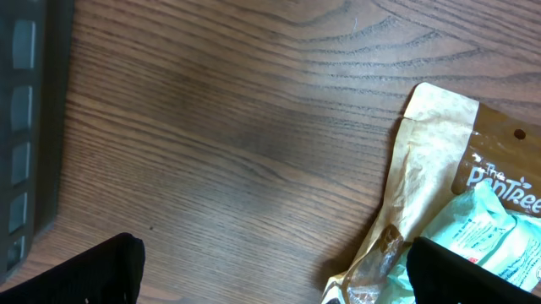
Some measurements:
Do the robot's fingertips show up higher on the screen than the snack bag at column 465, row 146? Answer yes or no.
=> No
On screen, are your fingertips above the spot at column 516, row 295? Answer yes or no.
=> Yes
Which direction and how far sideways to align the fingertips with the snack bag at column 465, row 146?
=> Right 13.5 cm
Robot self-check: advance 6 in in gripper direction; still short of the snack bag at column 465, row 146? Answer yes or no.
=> No
